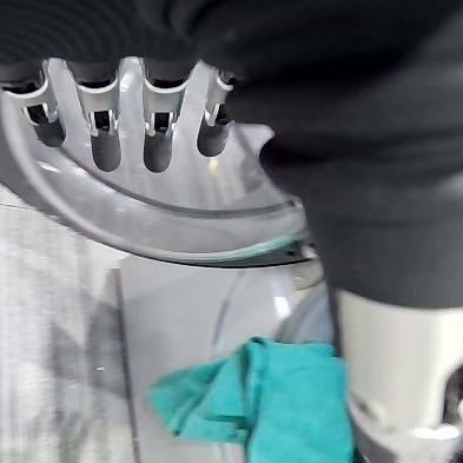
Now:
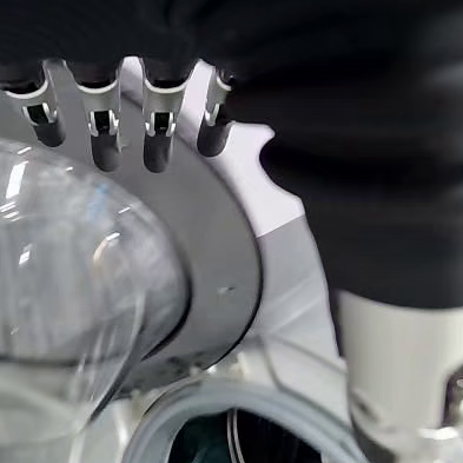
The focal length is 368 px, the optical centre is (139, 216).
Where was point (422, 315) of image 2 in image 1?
on the gripper
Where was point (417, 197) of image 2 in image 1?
on the gripper
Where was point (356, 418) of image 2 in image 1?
on the gripper
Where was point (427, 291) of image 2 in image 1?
on the gripper
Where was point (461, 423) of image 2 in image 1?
on the gripper
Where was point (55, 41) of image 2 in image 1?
on the gripper
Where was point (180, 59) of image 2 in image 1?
on the gripper
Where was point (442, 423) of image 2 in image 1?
on the gripper
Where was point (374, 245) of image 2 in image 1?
on the gripper
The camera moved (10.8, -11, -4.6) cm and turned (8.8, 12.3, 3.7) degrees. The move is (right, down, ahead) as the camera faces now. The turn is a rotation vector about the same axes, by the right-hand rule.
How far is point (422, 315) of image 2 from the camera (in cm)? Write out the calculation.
Same point in image 1: it moves with the camera, so can't triangulate
Estimated depth: about 7.4 cm
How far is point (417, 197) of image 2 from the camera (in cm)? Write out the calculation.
Same point in image 1: it moves with the camera, so can't triangulate
Estimated depth: about 6.2 cm
